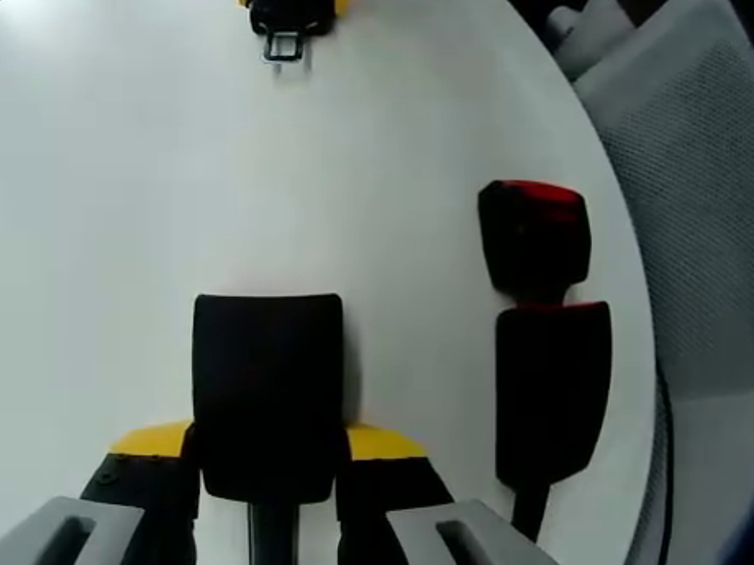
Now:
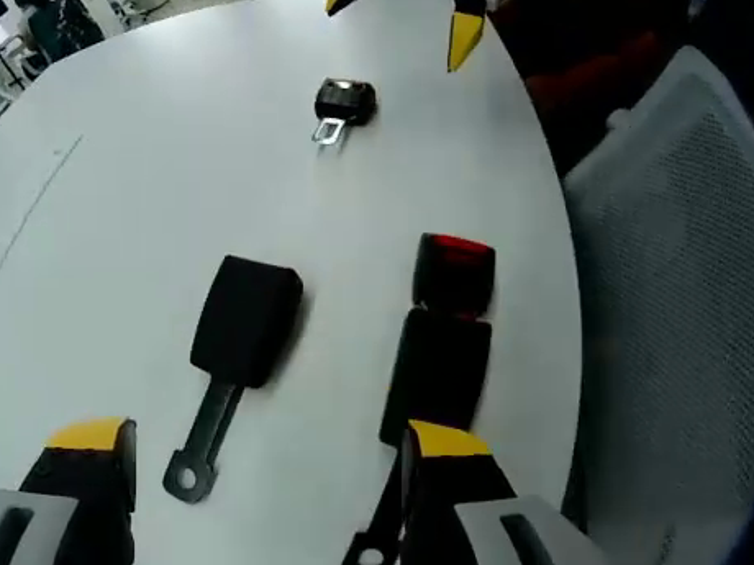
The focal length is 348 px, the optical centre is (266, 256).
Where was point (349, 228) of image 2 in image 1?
[372, 188]
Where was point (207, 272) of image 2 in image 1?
[164, 317]
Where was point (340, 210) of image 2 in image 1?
[346, 162]
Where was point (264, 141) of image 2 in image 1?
[187, 80]
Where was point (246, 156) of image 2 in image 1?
[166, 107]
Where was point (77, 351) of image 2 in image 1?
[27, 476]
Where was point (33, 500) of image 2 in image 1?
on the gripper
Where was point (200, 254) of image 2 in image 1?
[142, 288]
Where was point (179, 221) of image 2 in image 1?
[90, 239]
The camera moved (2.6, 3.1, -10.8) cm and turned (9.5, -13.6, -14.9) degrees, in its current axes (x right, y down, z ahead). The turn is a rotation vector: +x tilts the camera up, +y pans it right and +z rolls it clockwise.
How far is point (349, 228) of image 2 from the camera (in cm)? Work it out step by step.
In image 1: (372, 188)
Lens distortion: small
Corrected for the turn = (372, 188) rotated by (-9.5, 13.6, 14.9) degrees = (477, 286)
Shift in x = 477 - 349 = 128 px
Pixels from centre = 477 - 266 = 211 px
Depth = (focal length * move right - pixels from centre * move ahead) / shift = (348 * 2.6 - 211 * (-10.8)) / 128 = (904.8 - (-2278.8)) / 128 = 3183.6 / 128 = 24.9 cm
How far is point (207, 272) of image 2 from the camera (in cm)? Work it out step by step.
In image 1: (164, 317)
Lens distortion: small
Corrected for the turn = (164, 317) rotated by (-9.5, 13.6, 14.9) degrees = (227, 356)
Shift in y = 356 - 272 = 84 px
Pixels from centre = 356 - 256 = 100 px
Depth = (focal length * move down - pixels from centre * move ahead) / shift = (348 * 3.1 - 100 * (-10.8)) / 84 = (1078.8 - (-1080)) / 84 = 2158.8 / 84 = 25.7 cm
